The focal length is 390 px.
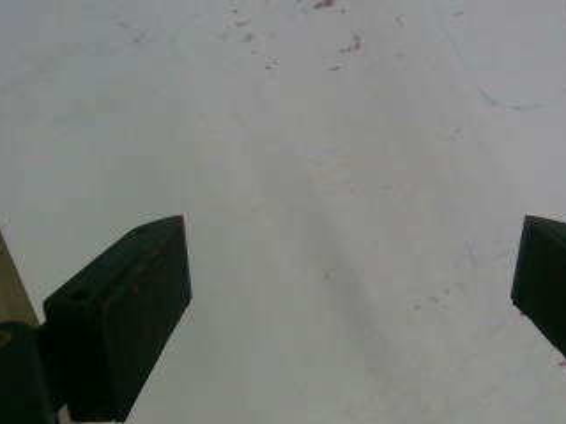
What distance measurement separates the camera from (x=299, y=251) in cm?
22.9

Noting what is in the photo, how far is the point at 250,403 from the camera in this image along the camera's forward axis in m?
0.226

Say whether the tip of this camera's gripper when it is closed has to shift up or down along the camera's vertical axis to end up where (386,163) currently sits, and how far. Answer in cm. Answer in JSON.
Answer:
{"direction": "up", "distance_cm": 3.8}

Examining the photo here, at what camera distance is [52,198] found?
23.9 cm

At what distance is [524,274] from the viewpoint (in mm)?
89

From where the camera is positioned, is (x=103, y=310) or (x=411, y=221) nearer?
(x=103, y=310)

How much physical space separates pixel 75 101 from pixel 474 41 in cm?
24.9

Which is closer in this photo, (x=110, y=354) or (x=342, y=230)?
(x=110, y=354)

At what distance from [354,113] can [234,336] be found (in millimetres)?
152

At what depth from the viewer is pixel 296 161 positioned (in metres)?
0.232

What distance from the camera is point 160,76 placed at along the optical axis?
24.0 centimetres

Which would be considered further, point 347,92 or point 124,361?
point 347,92

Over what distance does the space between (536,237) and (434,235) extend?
5.75 inches

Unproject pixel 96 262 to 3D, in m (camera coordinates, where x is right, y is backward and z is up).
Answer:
(-0.036, -0.077, -0.010)

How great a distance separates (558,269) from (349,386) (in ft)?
0.568

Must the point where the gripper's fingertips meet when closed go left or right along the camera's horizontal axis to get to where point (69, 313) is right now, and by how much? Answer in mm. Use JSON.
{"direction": "left", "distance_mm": 51}

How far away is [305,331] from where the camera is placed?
0.743ft

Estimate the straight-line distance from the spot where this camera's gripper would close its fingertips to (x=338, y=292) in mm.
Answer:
123

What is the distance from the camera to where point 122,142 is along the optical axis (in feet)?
0.784

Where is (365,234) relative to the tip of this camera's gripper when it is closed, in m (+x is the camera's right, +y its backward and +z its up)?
(0.032, -0.116, -0.005)

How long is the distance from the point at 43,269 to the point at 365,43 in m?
0.237

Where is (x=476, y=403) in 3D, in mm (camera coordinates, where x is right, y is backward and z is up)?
(116, -219, -115)

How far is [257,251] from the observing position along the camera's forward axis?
0.231m

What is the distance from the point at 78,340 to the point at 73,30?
0.244 metres

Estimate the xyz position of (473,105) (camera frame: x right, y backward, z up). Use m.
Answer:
(0.118, -0.229, 0.067)
